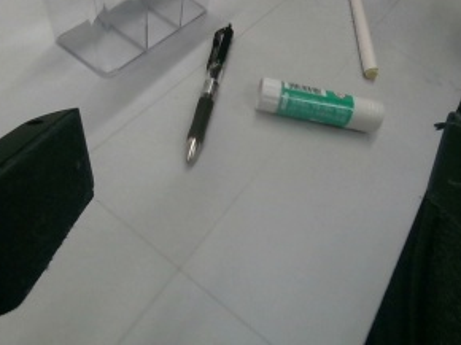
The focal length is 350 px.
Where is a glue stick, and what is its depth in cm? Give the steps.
Pixel: (307, 102)
Opposite edges: (260, 94), (382, 117)
Size in pixels = sqrt((382 - 260)**2 + (117 - 94)**2) = 124 px
Actual size ~ 9.5 cm
Distance from the camera = focal length * actual size / size in pixels = 350 * 9.5 / 124 = 26.8 cm
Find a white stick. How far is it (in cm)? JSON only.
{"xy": [364, 38], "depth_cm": 33.0}
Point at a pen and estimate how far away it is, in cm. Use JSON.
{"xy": [223, 34], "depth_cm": 29.5}
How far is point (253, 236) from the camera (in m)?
0.213
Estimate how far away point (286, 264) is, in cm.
20.7
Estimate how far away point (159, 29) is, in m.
0.276
